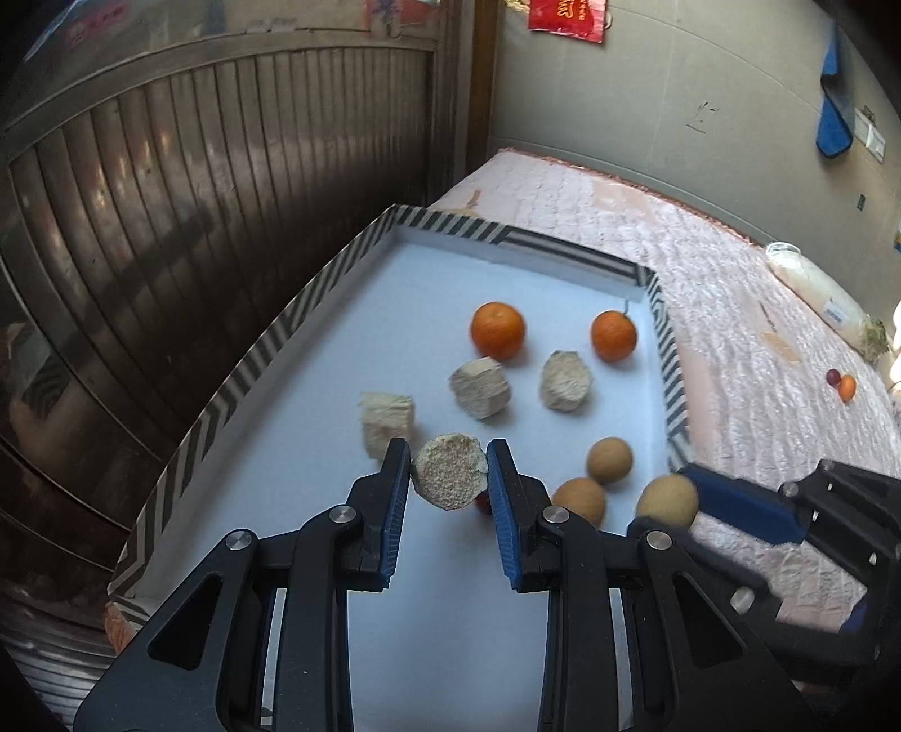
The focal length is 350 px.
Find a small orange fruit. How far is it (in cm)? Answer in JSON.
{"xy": [499, 326], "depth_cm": 19.0}
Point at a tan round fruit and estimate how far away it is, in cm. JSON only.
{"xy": [668, 499], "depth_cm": 9.1}
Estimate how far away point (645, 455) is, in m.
0.167
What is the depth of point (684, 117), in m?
0.463
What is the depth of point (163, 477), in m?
0.108
